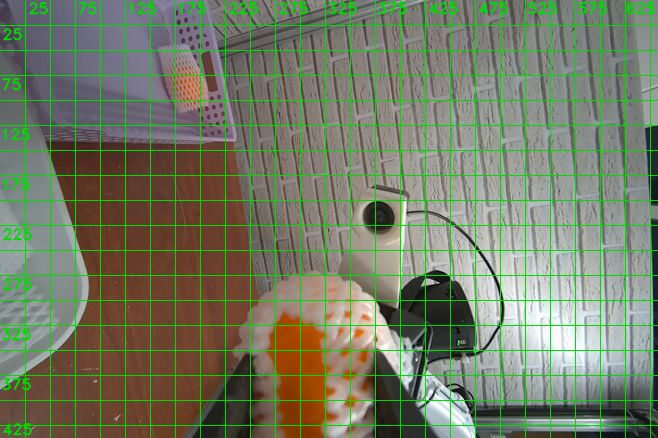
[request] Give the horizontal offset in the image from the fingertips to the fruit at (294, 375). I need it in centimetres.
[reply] 0.6 centimeters to the left
